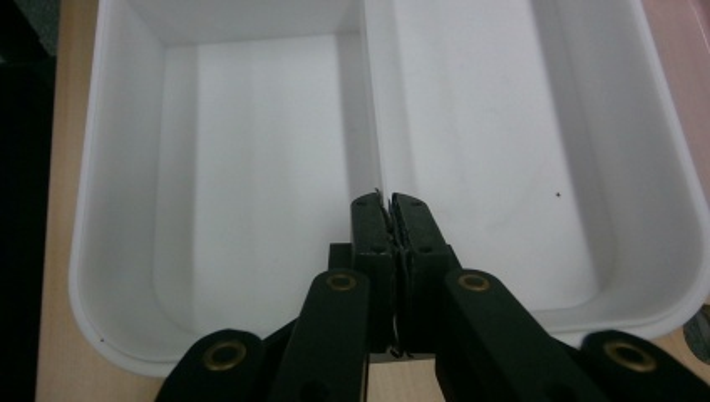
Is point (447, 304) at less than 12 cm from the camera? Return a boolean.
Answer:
true
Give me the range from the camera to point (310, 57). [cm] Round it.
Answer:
22 cm
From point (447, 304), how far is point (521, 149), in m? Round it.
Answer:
0.16 m
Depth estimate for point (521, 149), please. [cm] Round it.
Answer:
20 cm
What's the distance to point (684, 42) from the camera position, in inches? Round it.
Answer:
10 in
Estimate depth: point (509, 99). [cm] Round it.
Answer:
21 cm
